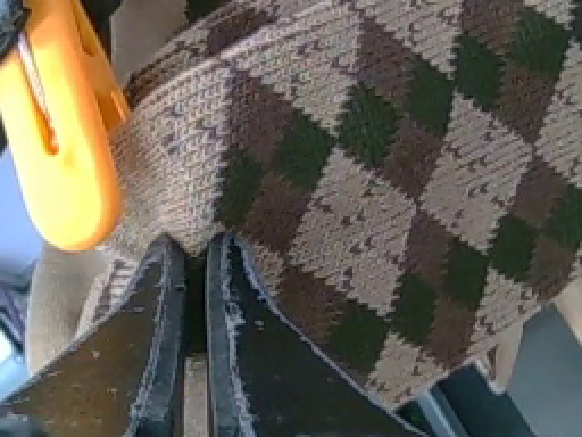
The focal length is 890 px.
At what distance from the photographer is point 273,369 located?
9.1 centimetres

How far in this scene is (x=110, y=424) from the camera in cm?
7.5

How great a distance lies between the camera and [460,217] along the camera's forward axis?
177mm

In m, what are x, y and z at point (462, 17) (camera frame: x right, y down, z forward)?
(0.032, -0.037, 0.165)

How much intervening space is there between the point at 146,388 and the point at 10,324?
71.9cm

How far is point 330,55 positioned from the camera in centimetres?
15.1

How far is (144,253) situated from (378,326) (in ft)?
0.171

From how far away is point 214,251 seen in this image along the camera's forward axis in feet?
0.433

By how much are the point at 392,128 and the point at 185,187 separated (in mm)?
43

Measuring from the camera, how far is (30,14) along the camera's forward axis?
0.126 m

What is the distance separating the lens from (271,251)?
0.496ft

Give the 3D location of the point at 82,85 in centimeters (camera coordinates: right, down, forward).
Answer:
(-3.0, -1.9, 12.7)

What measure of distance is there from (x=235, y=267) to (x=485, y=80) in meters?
0.073

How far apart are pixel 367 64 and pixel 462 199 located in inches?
1.43

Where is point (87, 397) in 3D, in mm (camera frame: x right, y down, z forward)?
(-19, 16, 82)

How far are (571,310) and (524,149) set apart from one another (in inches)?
11.92

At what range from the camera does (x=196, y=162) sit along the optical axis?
0.457 feet

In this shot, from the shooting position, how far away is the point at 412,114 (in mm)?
165
